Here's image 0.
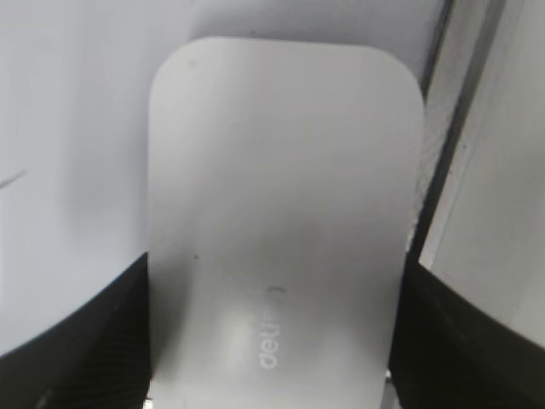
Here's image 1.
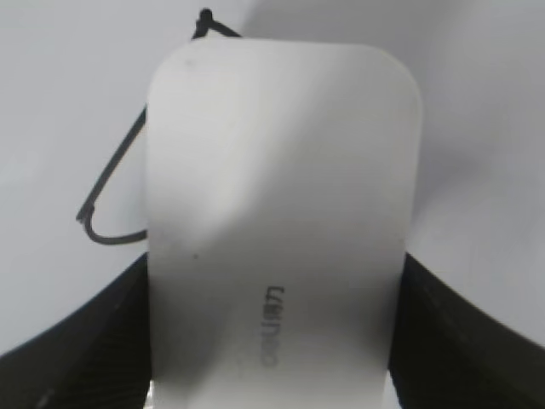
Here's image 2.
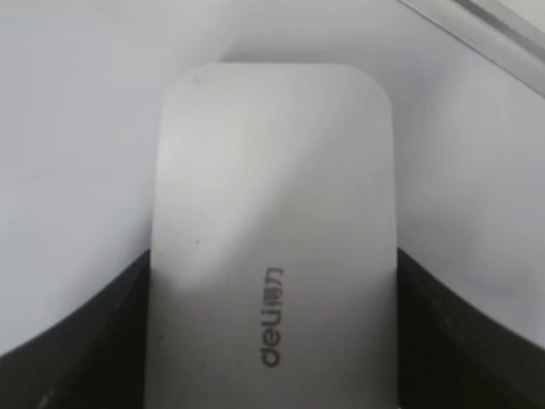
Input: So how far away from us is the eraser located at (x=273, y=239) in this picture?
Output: 4.0 inches
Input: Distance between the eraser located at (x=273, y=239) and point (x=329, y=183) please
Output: 0.8 inches
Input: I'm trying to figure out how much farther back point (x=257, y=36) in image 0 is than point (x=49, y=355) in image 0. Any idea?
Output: 1.7 inches
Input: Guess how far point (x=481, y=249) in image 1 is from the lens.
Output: 6.4 inches
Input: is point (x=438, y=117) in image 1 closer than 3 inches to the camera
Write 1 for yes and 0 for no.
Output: 0
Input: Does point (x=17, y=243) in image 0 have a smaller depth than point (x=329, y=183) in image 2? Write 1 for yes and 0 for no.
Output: 0
